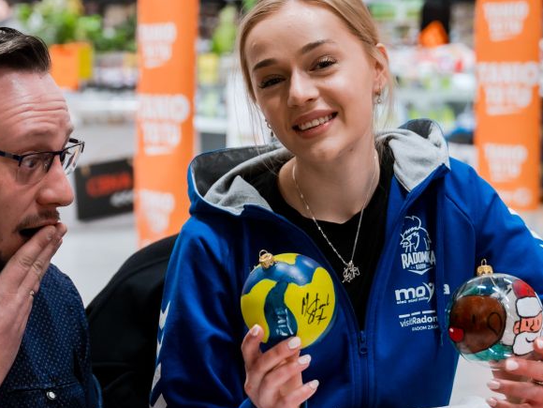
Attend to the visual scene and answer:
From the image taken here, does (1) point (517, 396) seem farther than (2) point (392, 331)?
No

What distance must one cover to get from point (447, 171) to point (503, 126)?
5.59 m

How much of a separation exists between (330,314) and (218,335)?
0.28 m

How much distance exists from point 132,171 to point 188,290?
290 inches

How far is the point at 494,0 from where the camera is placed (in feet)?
23.9

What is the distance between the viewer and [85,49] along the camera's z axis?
32.8ft

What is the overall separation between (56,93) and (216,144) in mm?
8152

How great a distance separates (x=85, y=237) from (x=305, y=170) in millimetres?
6671

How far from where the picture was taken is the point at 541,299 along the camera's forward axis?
76.2 inches

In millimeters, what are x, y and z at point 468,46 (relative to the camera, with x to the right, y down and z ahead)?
(3225, -2578, 17738)

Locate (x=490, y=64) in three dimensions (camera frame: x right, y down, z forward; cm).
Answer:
(149, -95, 738)

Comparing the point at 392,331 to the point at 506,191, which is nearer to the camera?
the point at 392,331

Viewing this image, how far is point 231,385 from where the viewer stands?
70.0 inches

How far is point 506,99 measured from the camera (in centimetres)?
733

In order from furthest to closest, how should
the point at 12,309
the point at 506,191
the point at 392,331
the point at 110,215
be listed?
the point at 110,215 → the point at 506,191 → the point at 392,331 → the point at 12,309

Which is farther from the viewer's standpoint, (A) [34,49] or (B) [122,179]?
(B) [122,179]

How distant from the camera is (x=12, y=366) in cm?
156

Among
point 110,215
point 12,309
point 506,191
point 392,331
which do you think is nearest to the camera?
point 12,309

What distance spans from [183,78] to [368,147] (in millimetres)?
4233

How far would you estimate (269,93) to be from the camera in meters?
1.88

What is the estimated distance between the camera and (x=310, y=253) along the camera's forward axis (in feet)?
5.93

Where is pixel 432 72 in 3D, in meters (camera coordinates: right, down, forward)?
(1.69, -1.38, 11.34)

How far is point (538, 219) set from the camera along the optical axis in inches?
381
